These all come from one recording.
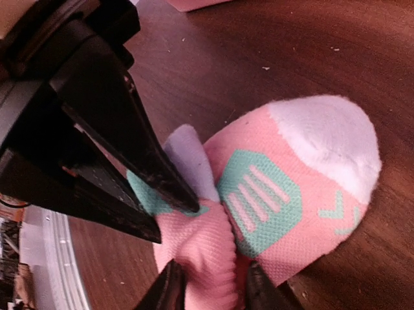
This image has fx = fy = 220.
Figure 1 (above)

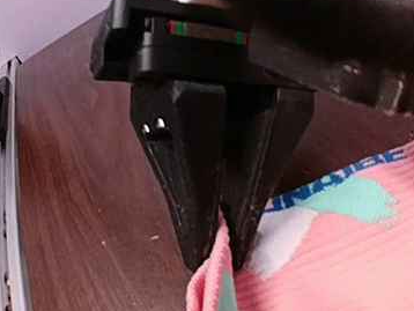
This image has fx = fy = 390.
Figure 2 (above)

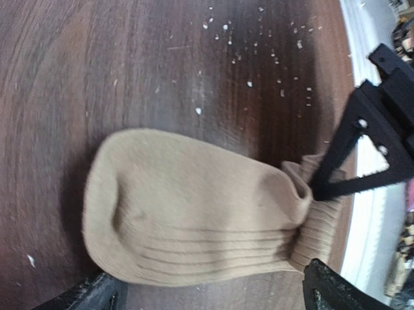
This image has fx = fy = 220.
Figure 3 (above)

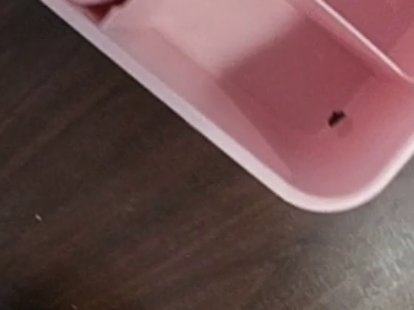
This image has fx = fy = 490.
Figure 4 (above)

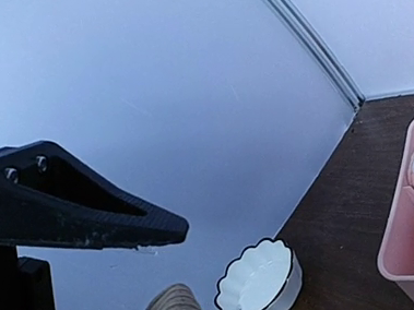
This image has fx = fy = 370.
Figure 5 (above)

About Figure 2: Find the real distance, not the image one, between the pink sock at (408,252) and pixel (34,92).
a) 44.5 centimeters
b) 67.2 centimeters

a

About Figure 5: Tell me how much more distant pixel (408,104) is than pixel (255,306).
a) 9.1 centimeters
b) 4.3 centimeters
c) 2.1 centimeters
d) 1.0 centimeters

a

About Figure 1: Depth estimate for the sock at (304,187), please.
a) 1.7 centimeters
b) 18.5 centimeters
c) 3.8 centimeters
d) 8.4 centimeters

d

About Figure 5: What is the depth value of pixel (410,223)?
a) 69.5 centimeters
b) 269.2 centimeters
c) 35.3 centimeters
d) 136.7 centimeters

c

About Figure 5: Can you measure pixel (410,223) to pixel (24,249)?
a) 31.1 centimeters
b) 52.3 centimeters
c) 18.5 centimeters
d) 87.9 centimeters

b

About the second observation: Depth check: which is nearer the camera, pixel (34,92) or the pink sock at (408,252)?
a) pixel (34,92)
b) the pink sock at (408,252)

b

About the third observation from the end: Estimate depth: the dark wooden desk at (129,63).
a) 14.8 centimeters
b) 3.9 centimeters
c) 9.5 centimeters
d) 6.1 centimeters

c

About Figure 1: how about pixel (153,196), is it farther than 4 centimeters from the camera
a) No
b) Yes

b

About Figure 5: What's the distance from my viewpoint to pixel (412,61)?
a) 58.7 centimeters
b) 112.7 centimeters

a

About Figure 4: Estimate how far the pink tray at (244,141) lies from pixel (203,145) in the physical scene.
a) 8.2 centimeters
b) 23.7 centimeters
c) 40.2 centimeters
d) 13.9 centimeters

a

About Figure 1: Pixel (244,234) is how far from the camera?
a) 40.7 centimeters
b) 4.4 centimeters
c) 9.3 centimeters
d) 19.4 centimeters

c

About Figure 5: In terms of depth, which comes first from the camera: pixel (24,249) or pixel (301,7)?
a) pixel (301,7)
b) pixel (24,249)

b

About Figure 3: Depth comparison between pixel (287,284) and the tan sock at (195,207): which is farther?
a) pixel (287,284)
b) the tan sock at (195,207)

a

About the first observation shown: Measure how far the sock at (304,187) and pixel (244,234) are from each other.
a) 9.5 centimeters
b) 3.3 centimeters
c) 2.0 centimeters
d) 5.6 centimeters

b

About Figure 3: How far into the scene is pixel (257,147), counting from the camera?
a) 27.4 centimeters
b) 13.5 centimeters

b

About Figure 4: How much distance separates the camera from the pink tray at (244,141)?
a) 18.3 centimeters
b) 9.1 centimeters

a

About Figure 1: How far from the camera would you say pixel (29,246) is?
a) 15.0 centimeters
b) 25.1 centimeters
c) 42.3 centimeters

c

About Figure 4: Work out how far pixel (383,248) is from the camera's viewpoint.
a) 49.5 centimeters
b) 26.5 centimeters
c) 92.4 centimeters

b

